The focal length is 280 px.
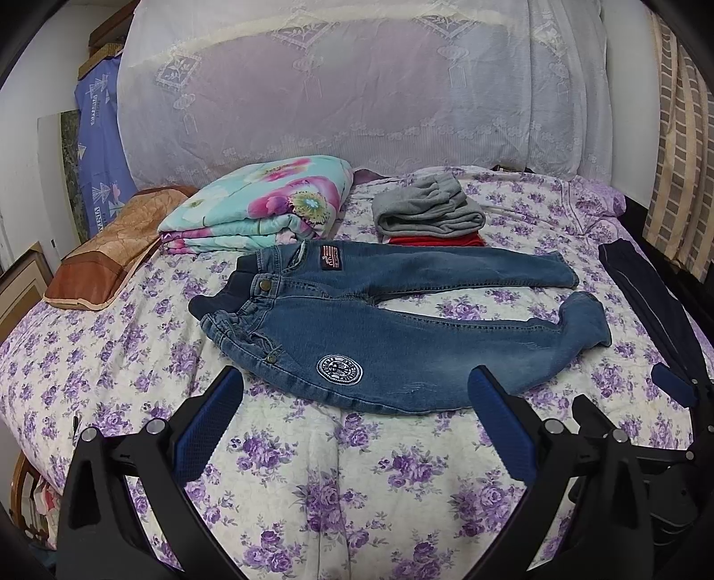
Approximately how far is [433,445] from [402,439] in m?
0.033

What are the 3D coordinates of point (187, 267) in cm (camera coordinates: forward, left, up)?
(50.6, 35.8, 5.5)

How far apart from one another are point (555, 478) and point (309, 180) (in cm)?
66.1

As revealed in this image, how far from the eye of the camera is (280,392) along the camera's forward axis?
0.910 ft

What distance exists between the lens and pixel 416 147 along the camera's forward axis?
0.752 meters

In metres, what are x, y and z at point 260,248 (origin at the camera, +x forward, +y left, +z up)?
(0.543, 0.197, 0.093)

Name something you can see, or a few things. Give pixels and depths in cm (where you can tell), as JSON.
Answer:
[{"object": "folded floral blanket", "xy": [263, 200], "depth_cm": 51.5}, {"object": "brown pillow", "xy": [111, 249]}, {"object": "folded grey garment", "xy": [428, 209], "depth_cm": 52.9}, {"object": "bed", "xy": [335, 481], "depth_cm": 20.1}]

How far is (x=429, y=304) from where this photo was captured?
1.378 feet

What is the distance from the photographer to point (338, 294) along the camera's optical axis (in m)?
0.408

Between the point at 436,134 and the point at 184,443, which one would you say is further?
the point at 436,134

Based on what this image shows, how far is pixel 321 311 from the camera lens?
1.238 ft

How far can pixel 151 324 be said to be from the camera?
0.367 metres

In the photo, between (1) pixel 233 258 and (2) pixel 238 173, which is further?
(2) pixel 238 173

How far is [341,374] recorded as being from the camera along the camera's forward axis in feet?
0.981

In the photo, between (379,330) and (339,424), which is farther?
(379,330)

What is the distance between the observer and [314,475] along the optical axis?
20.5 centimetres

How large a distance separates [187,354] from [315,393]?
0.656ft

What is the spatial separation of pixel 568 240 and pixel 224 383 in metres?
0.863
